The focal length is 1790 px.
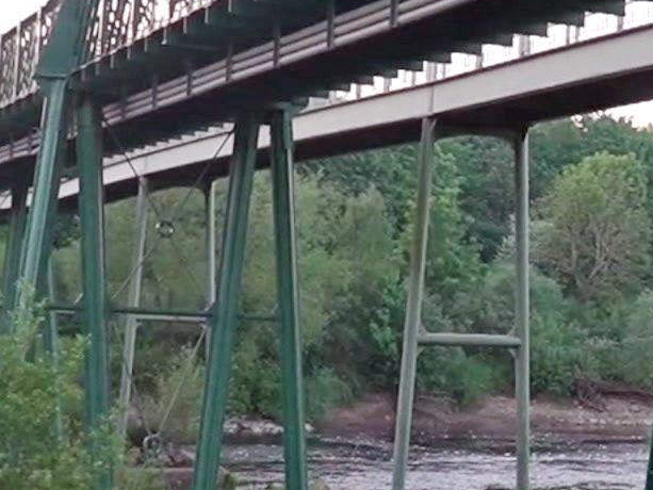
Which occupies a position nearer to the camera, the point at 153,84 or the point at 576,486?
the point at 153,84

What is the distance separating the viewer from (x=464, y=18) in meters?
12.9

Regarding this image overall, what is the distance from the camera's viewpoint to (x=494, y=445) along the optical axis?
41.5 metres

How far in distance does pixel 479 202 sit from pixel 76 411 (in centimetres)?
3588

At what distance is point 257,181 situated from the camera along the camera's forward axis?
44270mm

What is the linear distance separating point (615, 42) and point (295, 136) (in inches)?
343

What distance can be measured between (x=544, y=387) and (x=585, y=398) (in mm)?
1288

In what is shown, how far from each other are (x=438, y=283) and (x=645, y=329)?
17.0ft

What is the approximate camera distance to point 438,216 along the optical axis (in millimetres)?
39740

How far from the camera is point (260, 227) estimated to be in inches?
1463

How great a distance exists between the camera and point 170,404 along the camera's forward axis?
71.9ft

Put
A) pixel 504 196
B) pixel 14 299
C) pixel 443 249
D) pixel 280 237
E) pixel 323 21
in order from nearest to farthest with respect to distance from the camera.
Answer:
1. pixel 323 21
2. pixel 280 237
3. pixel 14 299
4. pixel 443 249
5. pixel 504 196

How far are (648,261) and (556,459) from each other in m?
7.23

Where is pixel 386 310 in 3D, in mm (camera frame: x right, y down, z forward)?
(1496, 1639, 44730)

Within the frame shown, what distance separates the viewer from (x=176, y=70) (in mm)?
18761

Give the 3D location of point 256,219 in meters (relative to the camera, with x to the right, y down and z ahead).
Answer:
(-1.48, -0.53, 38.53)

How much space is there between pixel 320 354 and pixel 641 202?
9.28 m

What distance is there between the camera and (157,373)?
120ft

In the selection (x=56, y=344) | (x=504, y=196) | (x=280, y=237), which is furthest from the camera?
(x=504, y=196)

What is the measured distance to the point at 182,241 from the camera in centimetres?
3926

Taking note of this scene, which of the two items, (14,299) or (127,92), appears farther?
(14,299)

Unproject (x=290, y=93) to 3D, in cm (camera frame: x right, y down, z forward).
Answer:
(-33, -143, 1707)

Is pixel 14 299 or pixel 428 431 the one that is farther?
pixel 428 431
